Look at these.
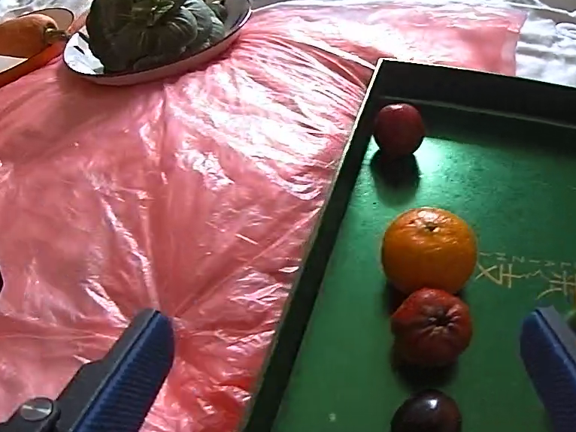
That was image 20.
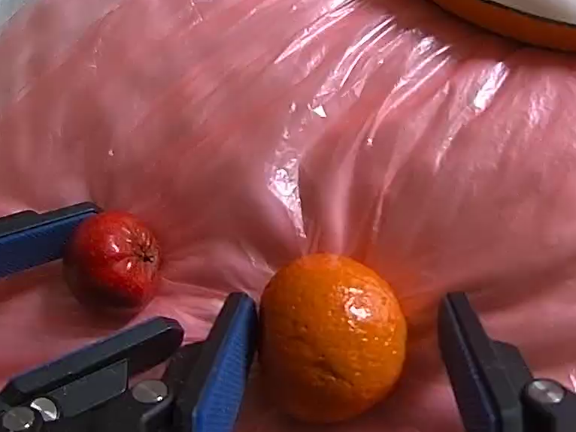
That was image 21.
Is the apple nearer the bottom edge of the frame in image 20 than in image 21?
no
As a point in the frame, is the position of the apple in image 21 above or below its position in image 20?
below
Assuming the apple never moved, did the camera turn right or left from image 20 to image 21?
right
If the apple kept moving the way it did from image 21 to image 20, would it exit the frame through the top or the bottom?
the top
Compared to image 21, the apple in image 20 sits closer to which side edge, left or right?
right
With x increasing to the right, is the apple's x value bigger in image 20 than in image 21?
yes
